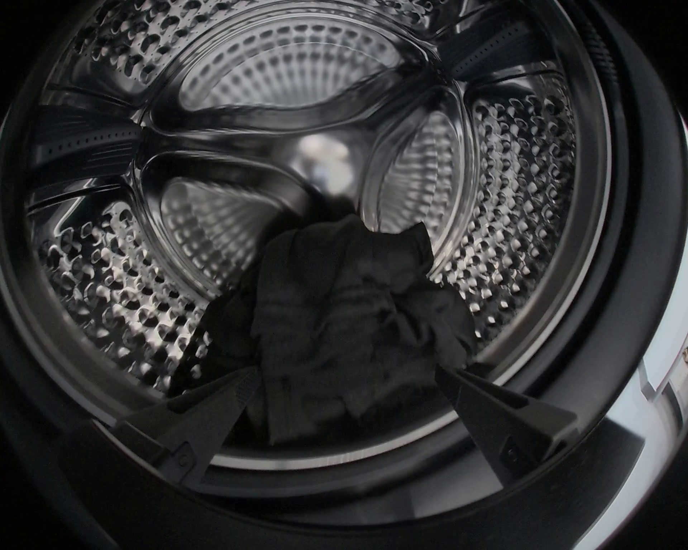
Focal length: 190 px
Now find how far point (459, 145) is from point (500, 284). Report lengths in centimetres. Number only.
23.0
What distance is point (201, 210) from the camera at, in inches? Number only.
7.2
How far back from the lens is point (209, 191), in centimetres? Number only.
17.8
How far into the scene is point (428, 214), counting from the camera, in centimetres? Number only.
28.5
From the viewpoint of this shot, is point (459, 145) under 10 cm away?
no
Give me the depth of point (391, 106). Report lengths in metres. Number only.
0.170
